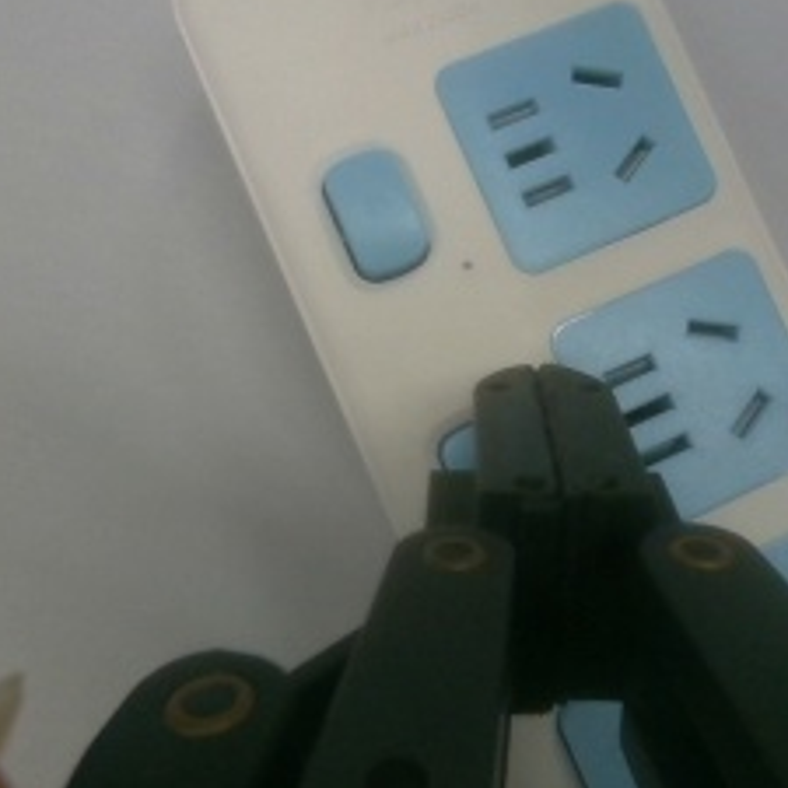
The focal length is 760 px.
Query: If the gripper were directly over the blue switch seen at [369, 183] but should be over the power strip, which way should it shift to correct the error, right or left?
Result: right
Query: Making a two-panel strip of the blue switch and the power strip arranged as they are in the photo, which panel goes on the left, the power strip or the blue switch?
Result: the blue switch
